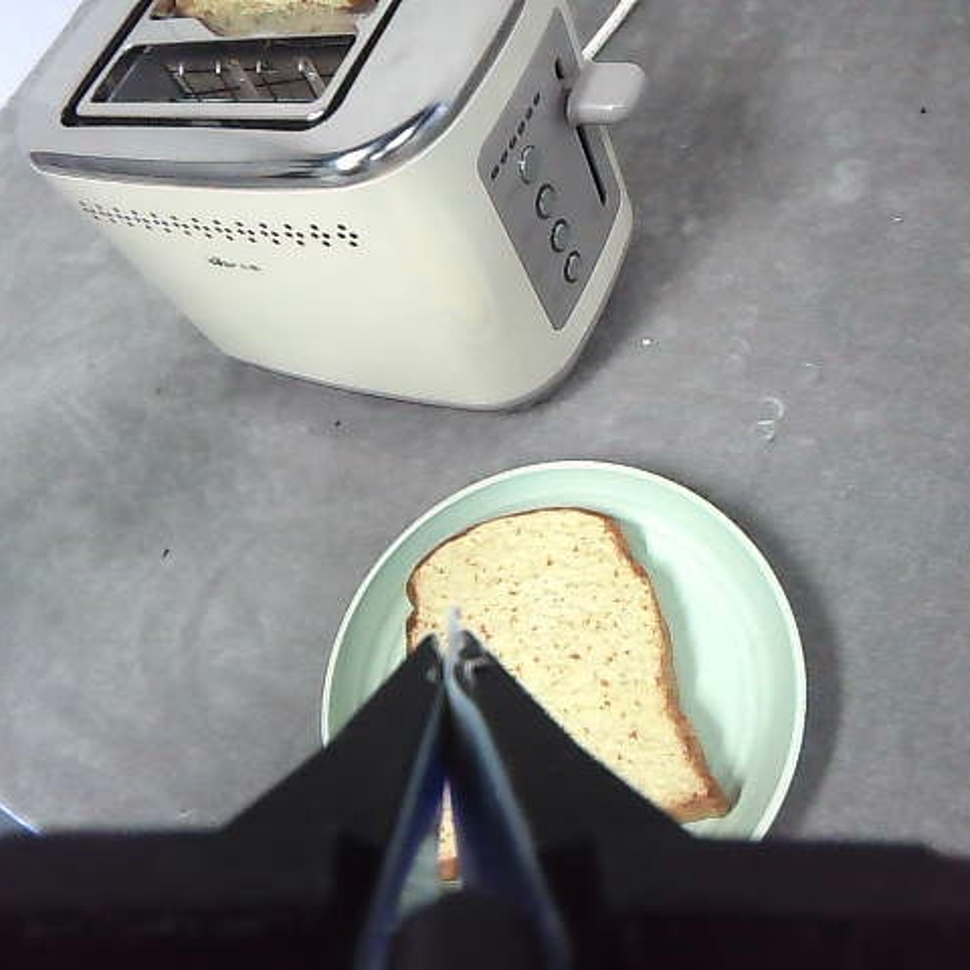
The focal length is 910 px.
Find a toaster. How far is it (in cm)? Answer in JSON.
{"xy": [378, 203], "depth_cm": 33.7}
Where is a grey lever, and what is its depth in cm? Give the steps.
Pixel: (607, 91)
Edges: (570, 93), (639, 93)
Apparent span = 639 - 570 = 69 px
Actual span: about 2.8 cm
Depth = focal length * actual span / apparent span = 910 * 2.8 / 69 = 36.9 cm
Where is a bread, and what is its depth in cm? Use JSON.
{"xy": [548, 585], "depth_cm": 39.3}
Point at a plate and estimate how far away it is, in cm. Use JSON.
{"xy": [738, 651], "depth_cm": 36.6}
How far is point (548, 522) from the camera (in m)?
0.408
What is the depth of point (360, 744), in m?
0.095
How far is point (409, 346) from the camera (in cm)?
42.2
